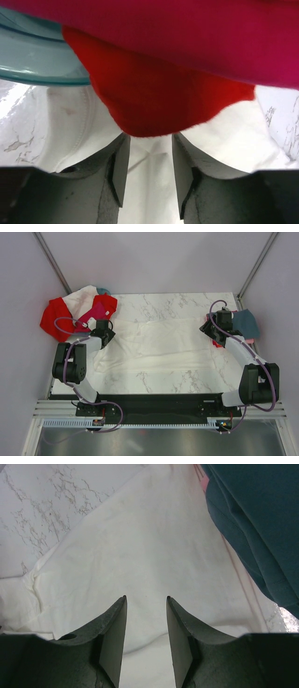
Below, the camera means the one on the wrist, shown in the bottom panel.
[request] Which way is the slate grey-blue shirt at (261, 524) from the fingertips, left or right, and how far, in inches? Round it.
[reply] Right: 4 in.
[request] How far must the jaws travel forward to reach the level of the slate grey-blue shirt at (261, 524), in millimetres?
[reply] 42 mm.
